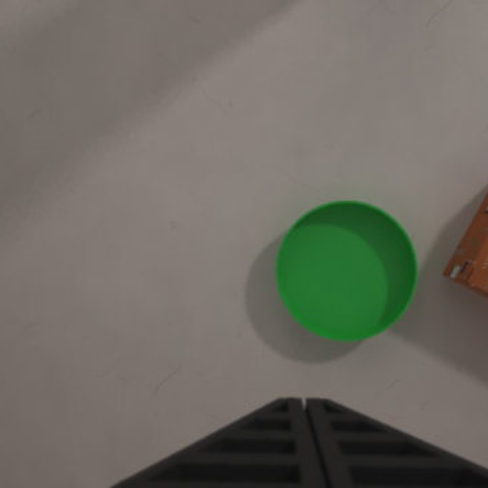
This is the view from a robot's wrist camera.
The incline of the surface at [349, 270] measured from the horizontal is 0°.
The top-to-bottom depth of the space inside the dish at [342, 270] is 0.019 meters.
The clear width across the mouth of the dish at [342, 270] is 0.085 meters.
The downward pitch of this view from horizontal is 84°.
